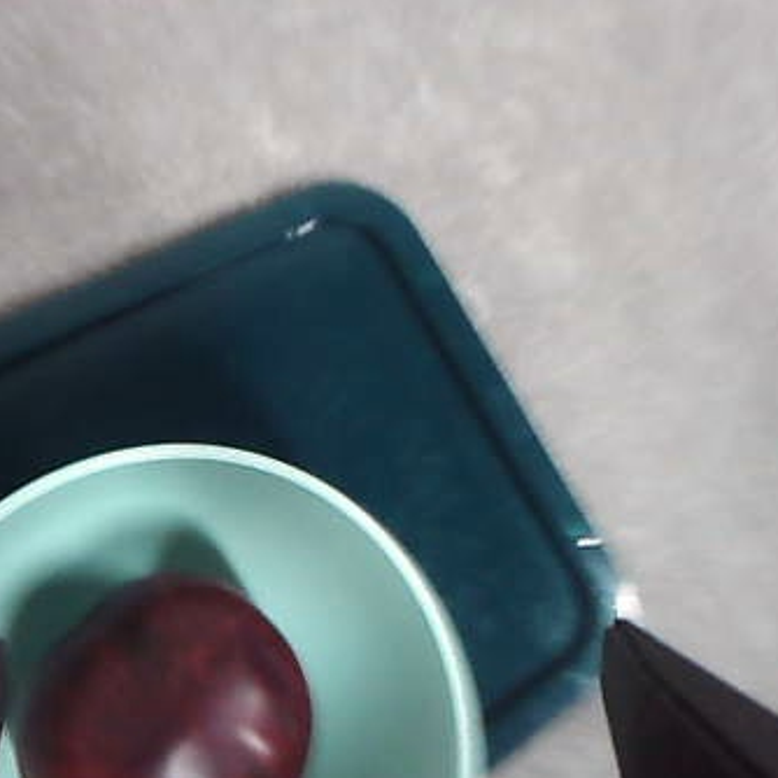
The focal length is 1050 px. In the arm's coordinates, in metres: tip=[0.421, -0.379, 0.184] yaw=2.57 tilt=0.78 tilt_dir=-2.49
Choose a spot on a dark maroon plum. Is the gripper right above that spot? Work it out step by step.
Dark maroon plum: at (166, 725)
Where the gripper would land: (157, 719)
Error right in the image ≈ 0.001 m
Error up in the image ≈ -0.002 m
Image right, in the arm's axes = (cos(yaw), sin(yaw)) = (cos(2.57), sin(2.57)) = (-0.841, 0.541)
Image up, in the arm's axes = (-sin(yaw), cos(yaw)) = (-0.541, -0.841)
Move = error right × image right + error up × image up = 0.001 × (-0.841, 0.541) + (-0.002) × (-0.541, -0.841) = (0.000, 0.002) m
New position = tip + move = (0.421, -0.379) + (0.000, 0.002) = (0.421, -0.377) m
Length of the move = √(0.000² + 0.002²) = 0.002 m
Lined up (within 0.02 m)? 0.002 < 0.02, so yes
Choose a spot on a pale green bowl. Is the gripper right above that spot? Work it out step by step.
Pale green bowl: at (411, 611)
Where the gripper would land: (157, 719)
Error right in the image ≈ 0.052 m
Error up in the image ≈ 0.023 m
Image right, in the arm's axes = (cos(yaw), sin(yaw)) = (cos(2.57), sin(2.57)) = (-0.841, 0.541)
Image up, in the arm's axes = (-sin(yaw), cos(yaw)) = (-0.541, -0.841)
Move = error right × image right + error up × image up = 0.052 × (-0.841, 0.541) + 0.023 × (-0.541, -0.841) = (-0.056, 0.009) m
New position = tip + move = (0.421, -0.379) + (-0.056, 0.009) = (0.365, -0.370) m
Length of the move = √((-0.056)² + 0.009²) = 0.057 m
Lined up (within 0.02 m)? 0.057 ≥ 0.02, so no
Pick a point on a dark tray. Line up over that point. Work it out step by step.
Dark tray: at (359, 352)
Where the gripper would land: (157, 719)
Error right in the image ≈ 0.061 m
Error up in the image ≈ 0.105 m
Image right, in the arm's axes = (cos(yaw), sin(yaw)) = (cos(2.57), sin(2.57)) = (-0.841, 0.541)
Image up, in the arm's axes = (-sin(yaw), cos(yaw)) = (-0.541, -0.841)
Move = error right × image right + error up × image up = 0.061 × (-0.841, 0.541) + 0.105 × (-0.541, -0.841) = (-0.108, -0.055) m
New position = tip + move = (0.421, -0.379) + (-0.108, -0.055) = (0.313, -0.434) m
Length of the move = √((-0.108)² + (-0.055)²) = 0.121 m
Lined up before the move (within 0.02 m)? 0.121 ≥ 0.02, so no
